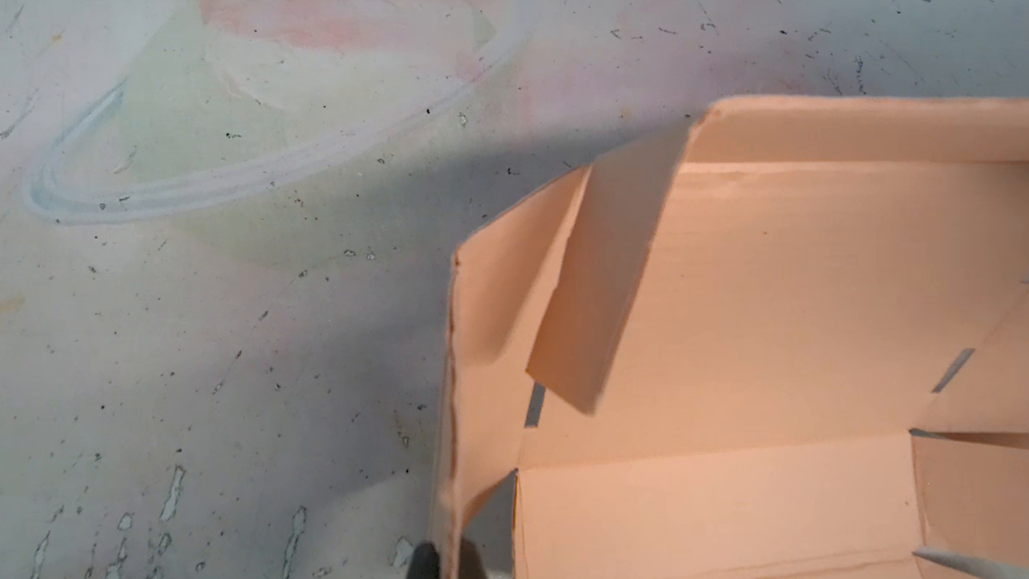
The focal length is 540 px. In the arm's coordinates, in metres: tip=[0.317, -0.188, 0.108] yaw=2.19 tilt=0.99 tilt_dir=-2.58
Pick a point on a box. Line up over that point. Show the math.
Box: pixel (811, 281)
Where the gripper would land: (445, 549)
Error right in the picture ≈ 0.092 m
Error up in the picture ≈ 0.055 m
Picture right, in the arm's axes = (cos(yaw), sin(yaw)) = (cos(2.19), sin(2.19)) = (-0.580, 0.814)
Picture up, in the arm's axes = (-sin(yaw), cos(yaw)) = (-0.814, -0.580)
Move = error right * picture right + error up * picture up = 0.092 * (-0.580, 0.814) + 0.055 * (-0.814, -0.580) = (-0.098, 0.043) m
Goal = tip + move = (0.317, -0.188) + (-0.098, 0.043) = (0.219, -0.145) m
Length of the move = sqrt((-0.098)^2 + 0.043^2) = 0.107 m
Lined up before the move (within 0.02 m)? 0.107 >= 0.02, so no
